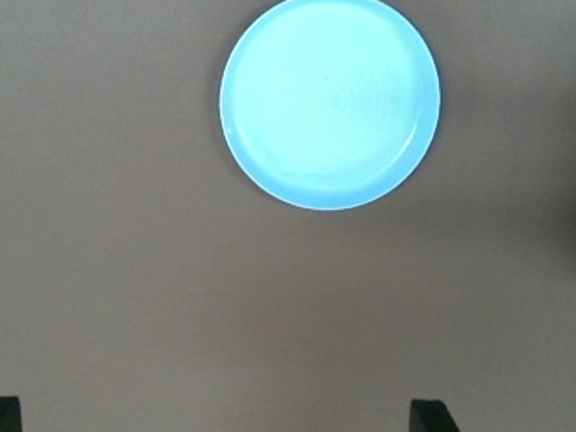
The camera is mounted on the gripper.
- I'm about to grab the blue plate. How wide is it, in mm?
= 187
